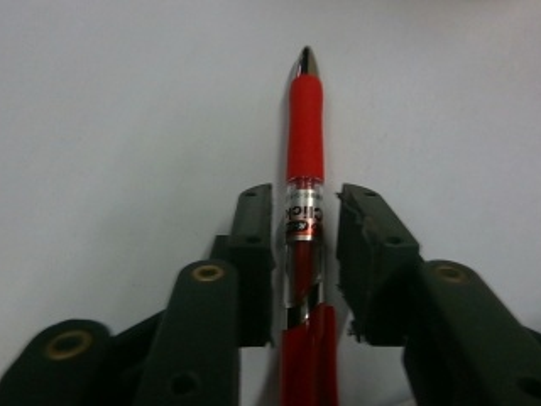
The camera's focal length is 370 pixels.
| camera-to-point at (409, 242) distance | 0.070 meters |
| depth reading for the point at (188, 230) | 0.115 meters |
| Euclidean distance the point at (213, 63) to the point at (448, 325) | 0.122 meters |
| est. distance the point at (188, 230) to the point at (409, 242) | 0.069 meters |
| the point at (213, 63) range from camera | 0.140 meters |
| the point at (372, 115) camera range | 0.126 meters |
